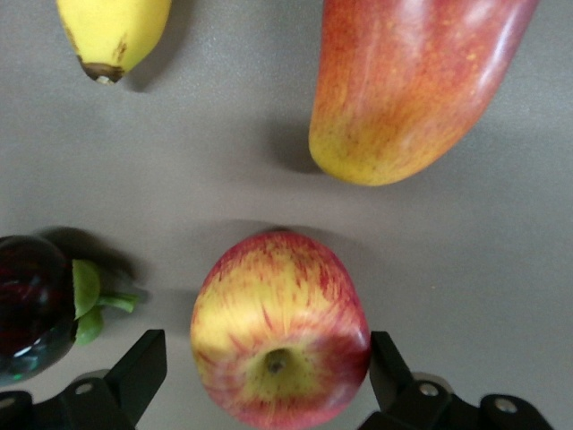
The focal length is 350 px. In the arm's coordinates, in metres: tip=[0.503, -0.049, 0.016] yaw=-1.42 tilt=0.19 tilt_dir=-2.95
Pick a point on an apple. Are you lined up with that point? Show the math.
Apple: at (412, 90)
Where the gripper would land: (267, 350)
Offset right in the picture ~ 0.050 m
Offset up in the picture ~ 0.113 m
Picture right, in the arm's axes = (cos(yaw), sin(yaw)) = (cos(-1.42), sin(-1.42)) = (0.150, -0.989)
Picture up, in the arm's axes = (-sin(yaw), cos(yaw)) = (0.989, 0.150)
Move = offset right * picture right + offset up * picture up = 0.050 * (0.150, -0.989) + 0.113 * (0.989, 0.150) = (0.119, -0.033) m
Target = tip + move = (0.503, -0.049) + (0.119, -0.033) = (0.622, -0.082) m
Distance to move = sqrt(0.119**2 + (-0.033)**2) = 0.123 m
Lined up (within 0.02 m)? 0.123 >= 0.02, so no
